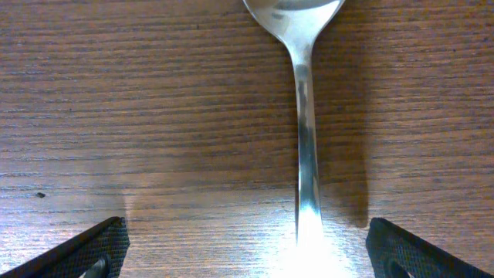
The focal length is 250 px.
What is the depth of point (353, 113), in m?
0.09
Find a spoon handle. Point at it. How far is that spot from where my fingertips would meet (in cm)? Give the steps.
Where the fingertips would meet: at (244, 230), depth ~ 9.5 cm
Spoon handle: at (309, 224), depth ~ 10.1 cm
Ahead = object depth - fingertip depth = 10.1 - 9.5 = 0.6 cm
Right of the fingertips ~ 2.7 cm
Down from the fingertips ~ 0.0 cm
Straight-line distance = sqrt(ahead**2 + right**2 + down**2) = sqrt(0.6**2 + 2.7**2 + 0.0**2) = 2.8 cm
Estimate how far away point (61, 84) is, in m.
0.09
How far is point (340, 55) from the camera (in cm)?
8.9
